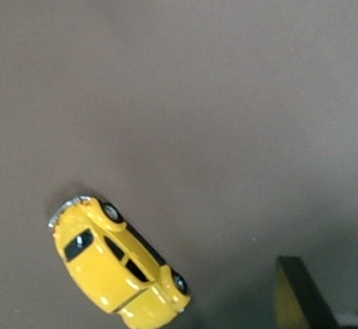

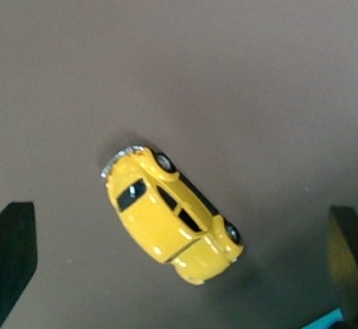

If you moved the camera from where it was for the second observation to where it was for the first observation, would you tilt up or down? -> up
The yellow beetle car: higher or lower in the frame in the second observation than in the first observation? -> higher
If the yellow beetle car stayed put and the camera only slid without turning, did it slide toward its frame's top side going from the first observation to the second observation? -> no
